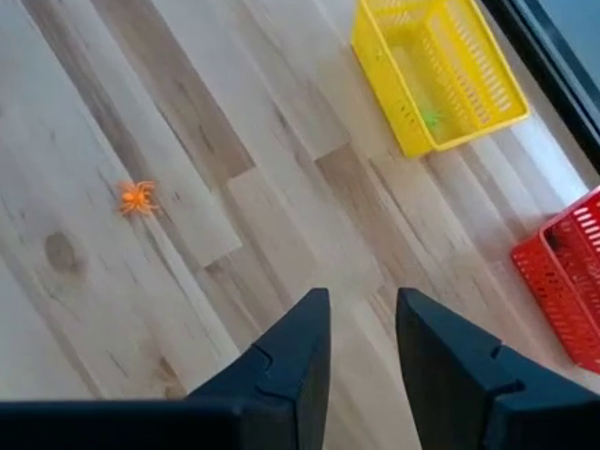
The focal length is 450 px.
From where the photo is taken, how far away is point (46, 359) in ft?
0.967

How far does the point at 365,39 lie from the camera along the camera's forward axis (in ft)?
1.249

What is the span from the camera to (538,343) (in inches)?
15.28

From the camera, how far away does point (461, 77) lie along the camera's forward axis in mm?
420

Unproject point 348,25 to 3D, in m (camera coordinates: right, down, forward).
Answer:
(0.047, -0.188, 0.421)

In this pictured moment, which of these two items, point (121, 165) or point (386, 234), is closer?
point (121, 165)

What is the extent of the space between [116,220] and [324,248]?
15.6 centimetres

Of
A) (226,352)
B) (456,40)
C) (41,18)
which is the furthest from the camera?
(456,40)

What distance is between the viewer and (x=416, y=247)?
381 mm

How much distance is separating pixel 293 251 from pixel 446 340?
0.918ft

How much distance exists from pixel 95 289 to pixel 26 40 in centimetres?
19.4

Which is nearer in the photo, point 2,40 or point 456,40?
point 2,40

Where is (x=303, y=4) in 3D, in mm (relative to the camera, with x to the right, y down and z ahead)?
(4, -203, 413)

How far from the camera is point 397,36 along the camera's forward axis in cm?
43.0

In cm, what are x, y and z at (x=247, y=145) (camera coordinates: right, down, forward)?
(-4.2, -6.4, 36.6)

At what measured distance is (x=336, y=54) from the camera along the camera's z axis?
0.409m

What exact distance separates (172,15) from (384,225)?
0.248 metres

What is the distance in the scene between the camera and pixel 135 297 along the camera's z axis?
1.040ft

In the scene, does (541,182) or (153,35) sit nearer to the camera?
(153,35)

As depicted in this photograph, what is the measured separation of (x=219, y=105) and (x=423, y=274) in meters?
0.220

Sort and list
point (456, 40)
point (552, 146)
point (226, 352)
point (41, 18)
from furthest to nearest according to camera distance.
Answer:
point (552, 146)
point (456, 40)
point (41, 18)
point (226, 352)

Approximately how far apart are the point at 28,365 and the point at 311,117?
0.275m

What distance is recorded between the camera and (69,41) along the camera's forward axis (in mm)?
350
